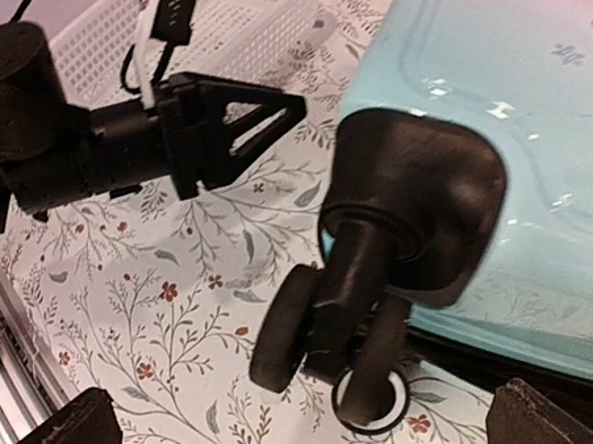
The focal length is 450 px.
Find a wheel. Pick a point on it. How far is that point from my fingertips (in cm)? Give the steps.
Where the fingertips would meet: pixel (304, 415), depth ≈ 9.3 cm
Wheel: pixel (279, 346), depth ≈ 15.1 cm
Forward = object depth - fingertip depth = 15.1 - 9.3 = 5.8 cm
Right of the fingertips ≈ -0.8 cm
Down from the fingertips ≈ 0.4 cm
Straight-line distance = sqrt(forward^2 + right^2 + down^2) = sqrt(5.8^2 + (-0.8)^2 + 0.4^2) = 5.9 cm
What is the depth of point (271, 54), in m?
0.505
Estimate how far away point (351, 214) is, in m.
0.159
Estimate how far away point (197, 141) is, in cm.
25.9
